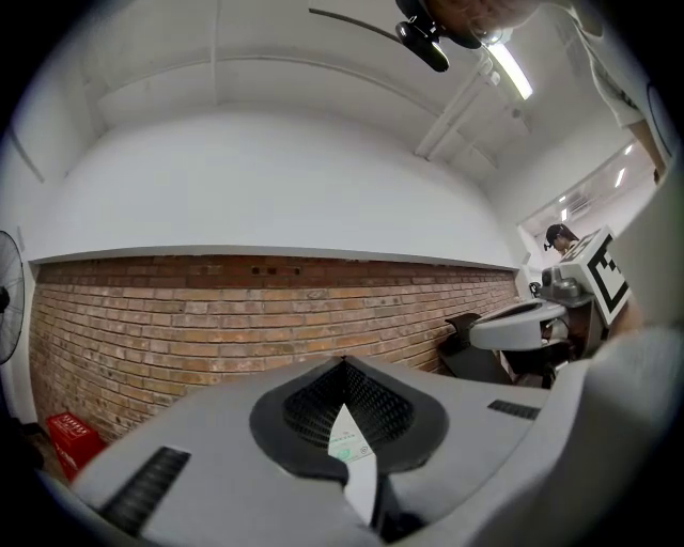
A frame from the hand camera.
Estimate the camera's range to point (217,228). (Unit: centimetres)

56.8 cm

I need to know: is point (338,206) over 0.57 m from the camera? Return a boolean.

True

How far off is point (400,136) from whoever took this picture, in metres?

1.546 m

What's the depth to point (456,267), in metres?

1.190 m

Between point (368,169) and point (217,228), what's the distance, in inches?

40.2 in

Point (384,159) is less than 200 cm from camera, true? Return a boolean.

True

